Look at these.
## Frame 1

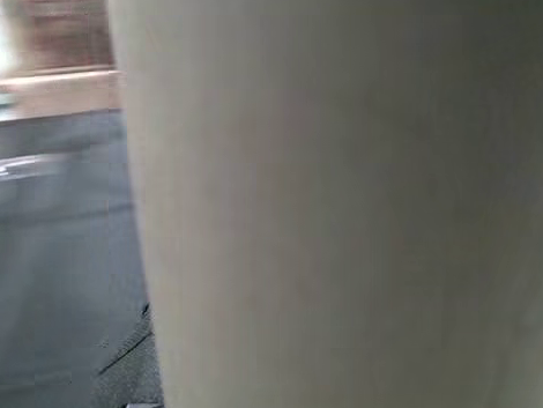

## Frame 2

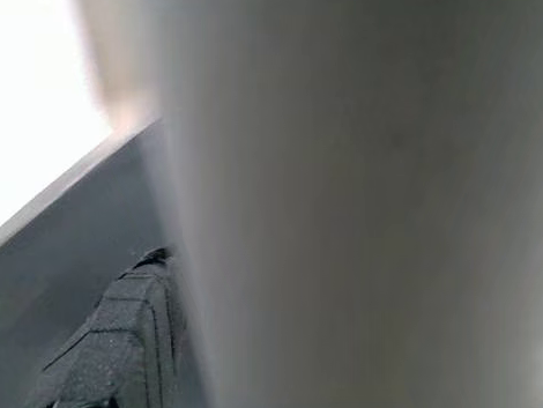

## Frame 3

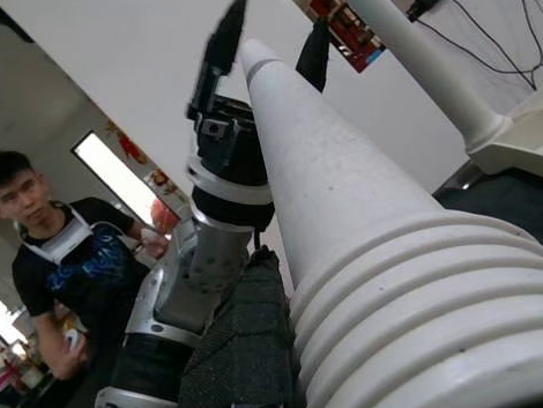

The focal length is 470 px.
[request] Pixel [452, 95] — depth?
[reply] 49.1cm.
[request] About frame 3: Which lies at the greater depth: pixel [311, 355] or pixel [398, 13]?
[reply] Pixel [398, 13].
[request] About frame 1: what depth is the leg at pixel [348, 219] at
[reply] 4.4cm.
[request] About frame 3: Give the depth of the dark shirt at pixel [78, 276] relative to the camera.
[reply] 115.3cm.
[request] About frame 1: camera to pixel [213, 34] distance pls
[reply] 4.0cm.
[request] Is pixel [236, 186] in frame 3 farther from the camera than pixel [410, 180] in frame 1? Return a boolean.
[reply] True
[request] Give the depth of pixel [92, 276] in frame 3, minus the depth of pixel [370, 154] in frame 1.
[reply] 112.8cm.
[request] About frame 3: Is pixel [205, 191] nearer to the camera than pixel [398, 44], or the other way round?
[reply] Pixel [205, 191].
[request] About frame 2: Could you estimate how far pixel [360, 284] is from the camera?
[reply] 4.9cm.
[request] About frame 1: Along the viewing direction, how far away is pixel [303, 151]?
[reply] 4.2cm.
